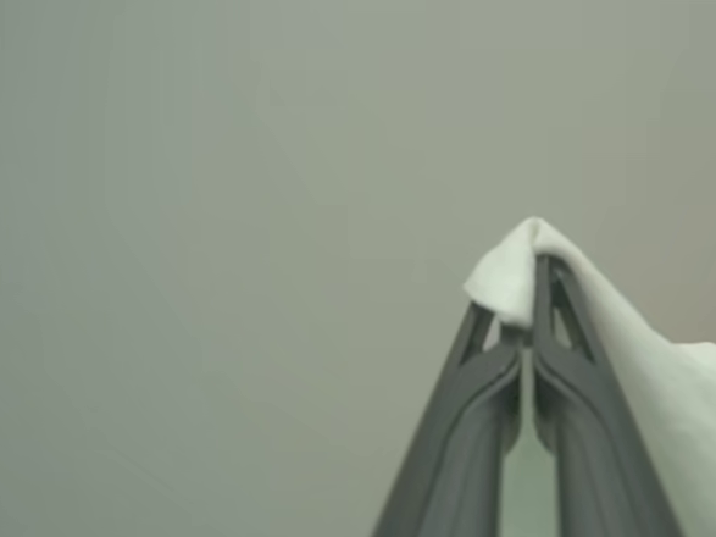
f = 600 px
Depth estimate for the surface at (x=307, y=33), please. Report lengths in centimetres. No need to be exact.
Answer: 37 cm
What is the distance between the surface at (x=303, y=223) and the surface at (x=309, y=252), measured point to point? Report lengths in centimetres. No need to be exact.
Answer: 2 cm
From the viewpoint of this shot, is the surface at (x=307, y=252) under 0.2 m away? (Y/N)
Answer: N
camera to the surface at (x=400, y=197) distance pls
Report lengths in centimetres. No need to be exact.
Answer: 36 cm
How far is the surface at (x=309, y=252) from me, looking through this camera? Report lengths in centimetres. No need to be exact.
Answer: 38 cm
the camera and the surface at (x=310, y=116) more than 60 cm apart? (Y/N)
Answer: N
